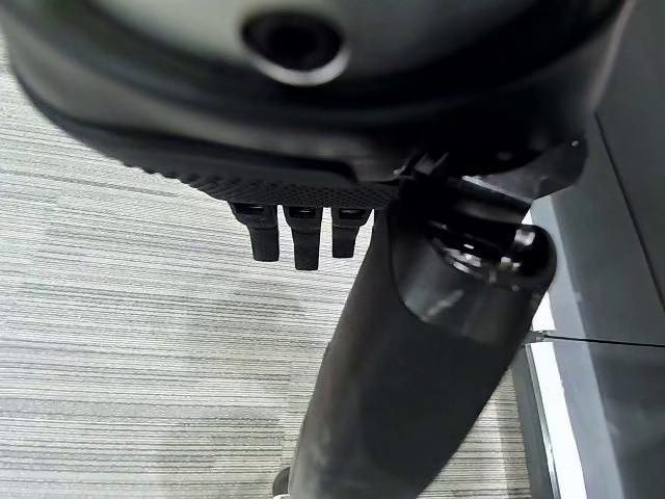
1. Are the camera and the spot at pixel [377, 359] less than 6 centimetres apart?
no
2. Need to know if the spot at pixel [290, 371] is further from the camera than the spot at pixel [442, 231].
yes
3. The spot at pixel [451, 274] is how far from the camera? (in cm) Tell me briefly.
Estimated at 6.5 centimetres.
